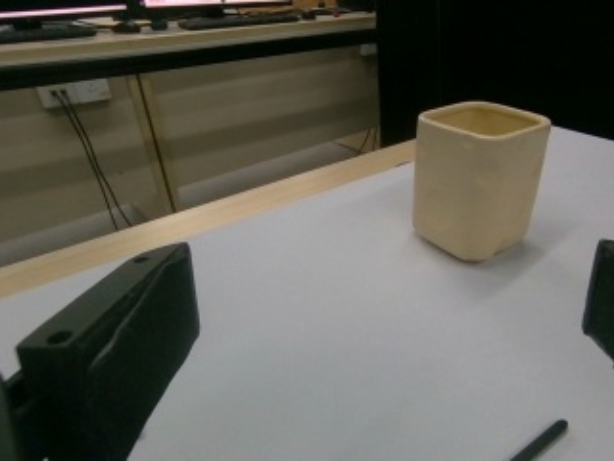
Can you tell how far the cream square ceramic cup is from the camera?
Close to 11 inches.
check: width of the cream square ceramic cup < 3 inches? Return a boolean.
false
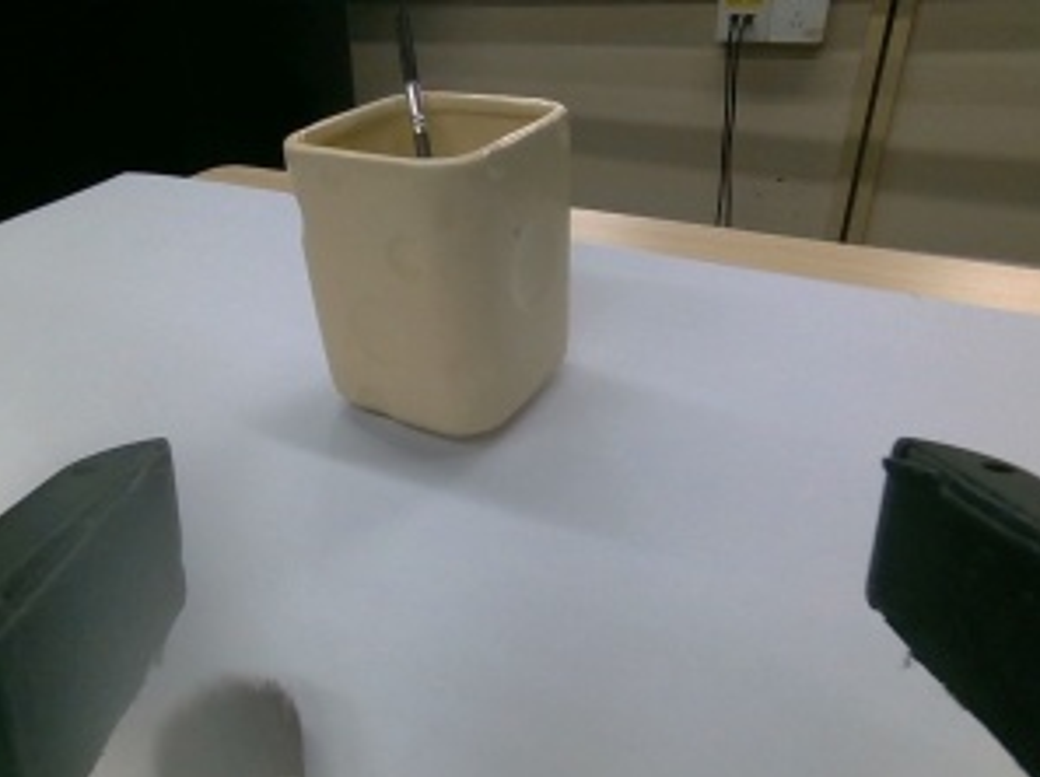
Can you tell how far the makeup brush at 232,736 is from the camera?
Close to 7 inches.
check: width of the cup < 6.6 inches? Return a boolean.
true
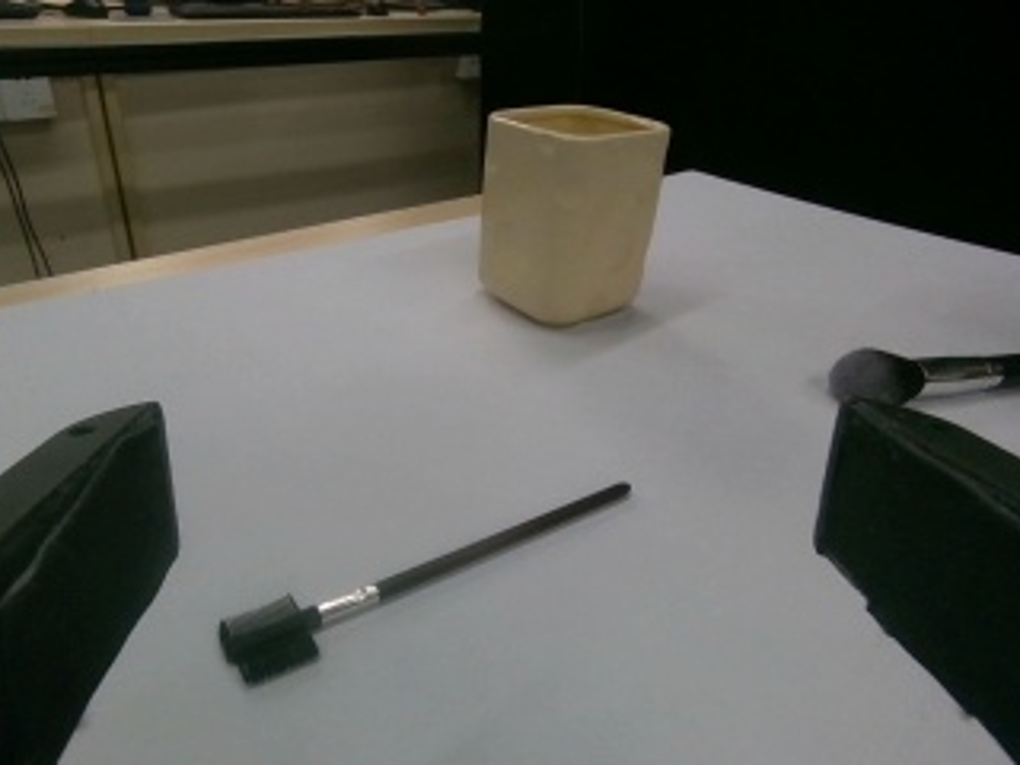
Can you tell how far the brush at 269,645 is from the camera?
Close to 8 inches.
